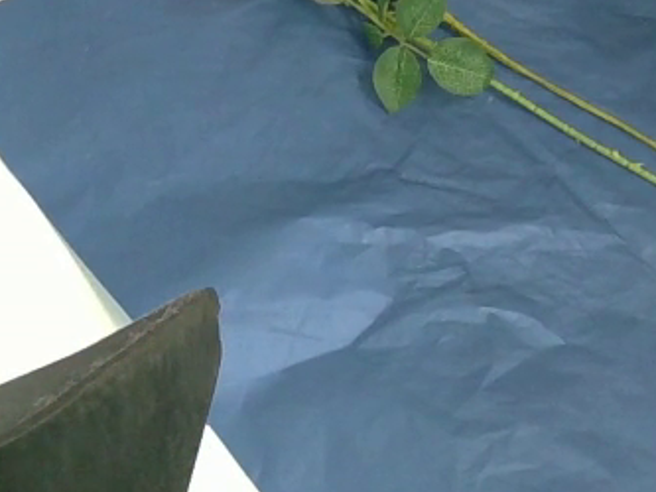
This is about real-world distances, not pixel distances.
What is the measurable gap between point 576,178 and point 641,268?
0.074 meters

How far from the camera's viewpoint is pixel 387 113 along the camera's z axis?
1.655ft

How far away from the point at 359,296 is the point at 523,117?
17.7 centimetres

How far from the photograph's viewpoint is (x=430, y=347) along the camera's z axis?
43.0cm

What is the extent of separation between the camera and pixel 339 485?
0.394 meters

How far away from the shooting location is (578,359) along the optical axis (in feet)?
1.409

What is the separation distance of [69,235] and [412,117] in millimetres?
218

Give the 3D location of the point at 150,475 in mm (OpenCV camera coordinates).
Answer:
(-26, 34, 122)

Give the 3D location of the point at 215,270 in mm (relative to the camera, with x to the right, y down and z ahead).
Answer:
(-61, 13, 445)

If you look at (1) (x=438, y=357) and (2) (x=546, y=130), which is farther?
(2) (x=546, y=130)

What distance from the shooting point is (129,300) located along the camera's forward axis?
0.434 m

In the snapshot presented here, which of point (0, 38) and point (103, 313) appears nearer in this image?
point (103, 313)

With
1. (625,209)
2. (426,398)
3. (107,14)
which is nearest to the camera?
(426,398)

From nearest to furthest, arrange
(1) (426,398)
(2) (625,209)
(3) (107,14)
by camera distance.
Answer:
(1) (426,398), (2) (625,209), (3) (107,14)

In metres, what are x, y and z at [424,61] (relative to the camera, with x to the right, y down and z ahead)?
(0.067, -0.127, 0.523)

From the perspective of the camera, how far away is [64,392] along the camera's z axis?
0.334 ft

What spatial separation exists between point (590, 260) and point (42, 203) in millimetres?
322

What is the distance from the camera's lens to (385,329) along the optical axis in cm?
43.3

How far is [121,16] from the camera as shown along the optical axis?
0.528m

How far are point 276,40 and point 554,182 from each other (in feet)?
0.687

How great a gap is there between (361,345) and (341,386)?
26 millimetres

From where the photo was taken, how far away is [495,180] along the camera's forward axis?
484 millimetres

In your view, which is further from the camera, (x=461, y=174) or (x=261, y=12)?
(x=261, y=12)
